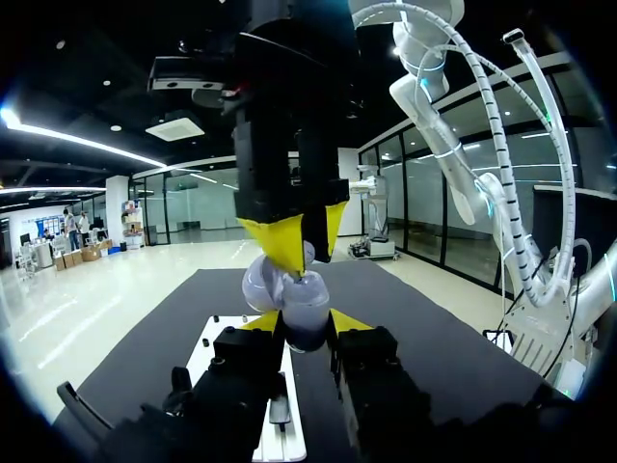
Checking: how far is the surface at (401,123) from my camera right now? 3.06 m
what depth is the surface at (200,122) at 2.76 m
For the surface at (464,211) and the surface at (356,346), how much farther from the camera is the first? 0.43 m
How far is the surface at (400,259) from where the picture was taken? 3.09 m
